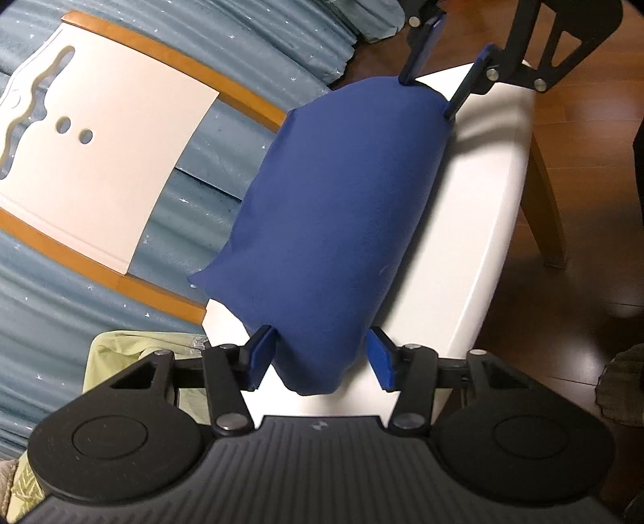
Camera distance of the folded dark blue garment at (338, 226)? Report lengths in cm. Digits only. 16.7
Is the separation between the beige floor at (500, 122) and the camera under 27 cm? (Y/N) not in the image
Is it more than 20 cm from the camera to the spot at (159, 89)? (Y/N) Y
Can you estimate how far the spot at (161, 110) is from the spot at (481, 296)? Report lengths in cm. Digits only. 49.0
